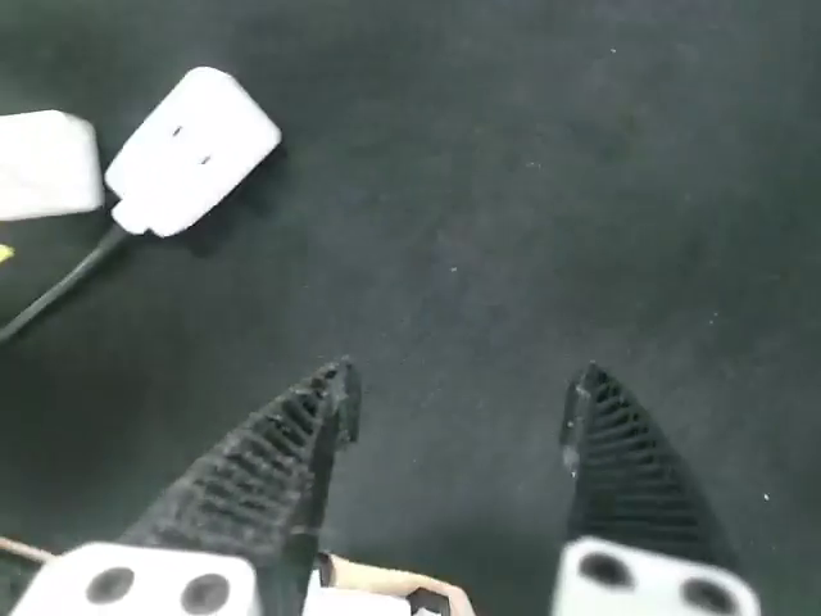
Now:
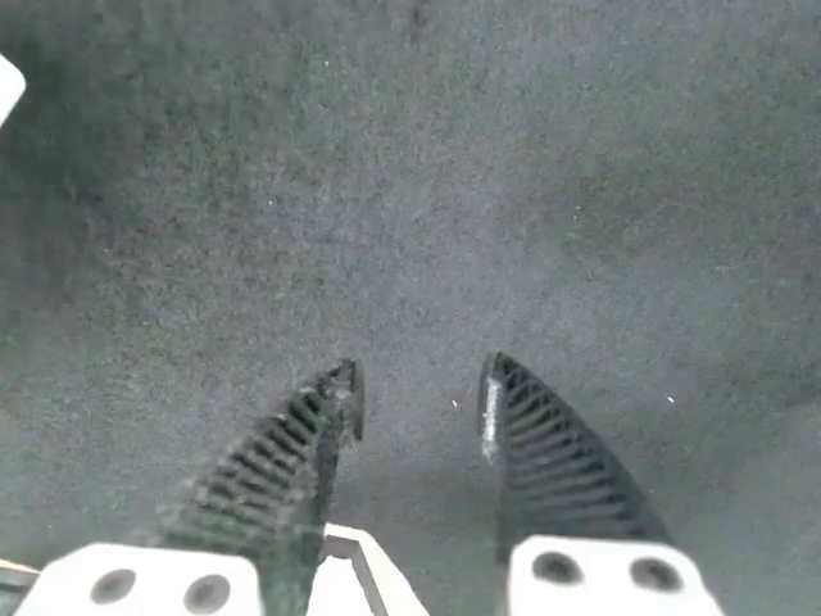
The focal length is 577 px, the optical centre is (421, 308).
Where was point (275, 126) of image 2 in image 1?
[477, 198]
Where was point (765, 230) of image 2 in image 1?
out of view
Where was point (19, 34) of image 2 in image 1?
[277, 88]
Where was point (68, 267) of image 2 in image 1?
[264, 292]
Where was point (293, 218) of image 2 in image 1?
[473, 277]
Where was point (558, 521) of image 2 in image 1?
on the gripper
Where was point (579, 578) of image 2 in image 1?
on the gripper
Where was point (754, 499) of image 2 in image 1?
out of view
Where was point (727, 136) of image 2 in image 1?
out of view
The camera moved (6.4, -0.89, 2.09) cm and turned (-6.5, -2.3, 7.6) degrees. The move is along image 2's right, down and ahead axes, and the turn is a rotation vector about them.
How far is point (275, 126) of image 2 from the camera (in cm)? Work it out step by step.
Same point in image 1: (477, 198)
Lens distortion: small
Corrected for the turn = (477, 198) rotated by (6.5, 2.3, -7.6) degrees = (482, 120)
Parallax in x = 482 - 275 = 207 px
Pixels from centre = 482 - 421 = 61 px
Depth = (focal length * move right - pixels from centre * move ahead) / parallax = (577 * 6.4 - 61 * 2.09) / 207 = (3692.8 - 127.49) / 207 = 3565.31 / 207 = 17.2 cm
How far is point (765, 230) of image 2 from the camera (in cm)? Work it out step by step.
Same point in image 1: out of view, so can't triangulate
Depth by eye ~ 18.2 cm
